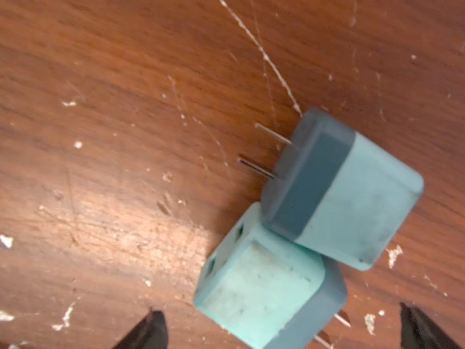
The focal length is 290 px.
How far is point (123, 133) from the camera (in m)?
0.112
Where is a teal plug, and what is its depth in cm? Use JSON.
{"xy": [339, 196], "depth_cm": 9.7}
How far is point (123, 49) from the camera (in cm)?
10.4
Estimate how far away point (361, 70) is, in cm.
11.3
